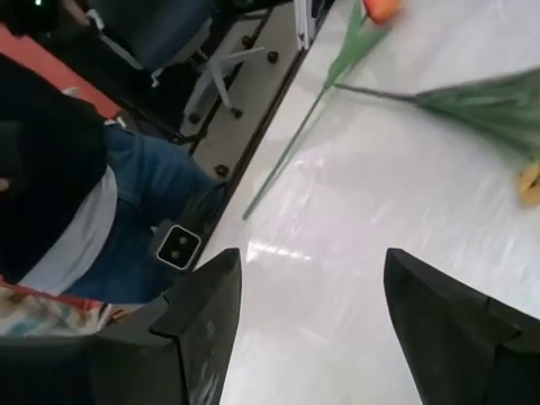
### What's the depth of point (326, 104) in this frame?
426 mm

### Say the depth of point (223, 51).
2275 mm

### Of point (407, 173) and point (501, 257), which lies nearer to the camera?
Point (501, 257)

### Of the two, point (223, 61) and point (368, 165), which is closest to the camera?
Point (368, 165)

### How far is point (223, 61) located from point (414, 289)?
2328 mm

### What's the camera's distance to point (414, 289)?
84 mm

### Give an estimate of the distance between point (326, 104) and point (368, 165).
113 mm

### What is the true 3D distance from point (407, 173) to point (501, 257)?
105 mm

